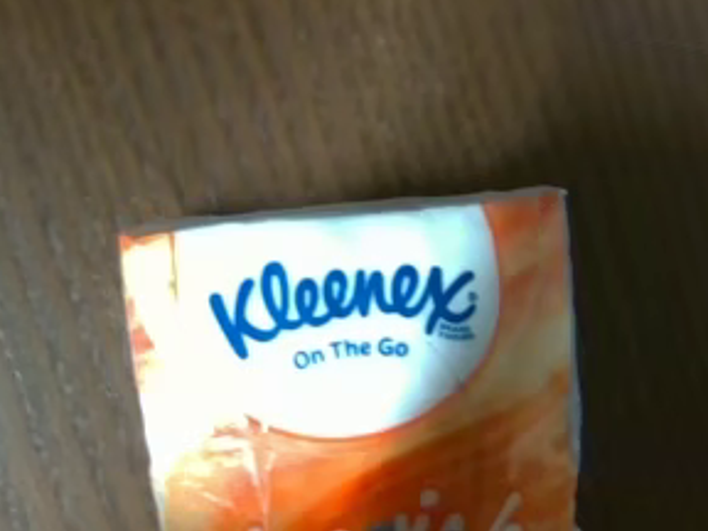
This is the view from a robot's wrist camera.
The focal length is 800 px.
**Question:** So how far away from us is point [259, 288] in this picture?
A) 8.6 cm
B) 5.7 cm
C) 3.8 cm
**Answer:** A

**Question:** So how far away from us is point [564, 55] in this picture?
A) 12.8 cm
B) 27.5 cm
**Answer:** A

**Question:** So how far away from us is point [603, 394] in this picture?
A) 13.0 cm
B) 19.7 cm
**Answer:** A

